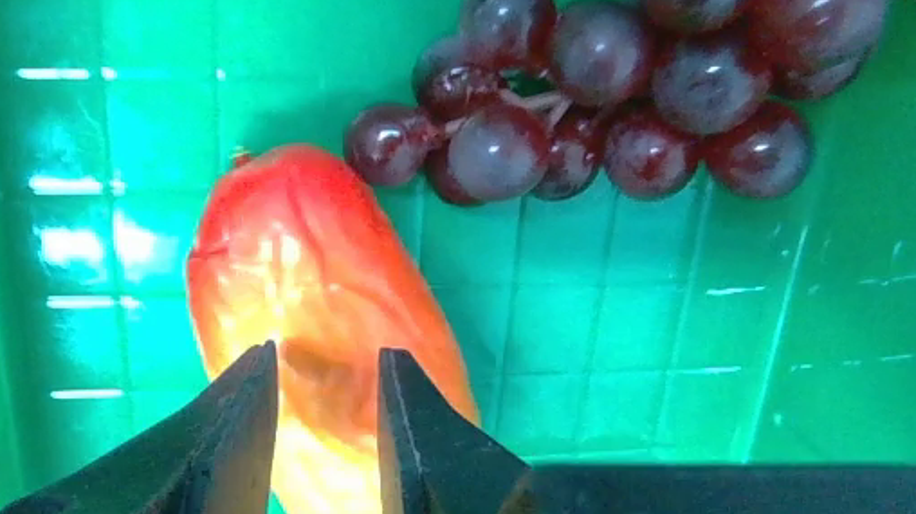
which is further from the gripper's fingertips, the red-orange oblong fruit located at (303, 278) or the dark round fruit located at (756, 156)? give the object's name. the dark round fruit
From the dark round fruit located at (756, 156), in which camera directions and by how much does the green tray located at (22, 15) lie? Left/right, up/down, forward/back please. left by 152 mm; up by 34 mm; forward by 20 mm
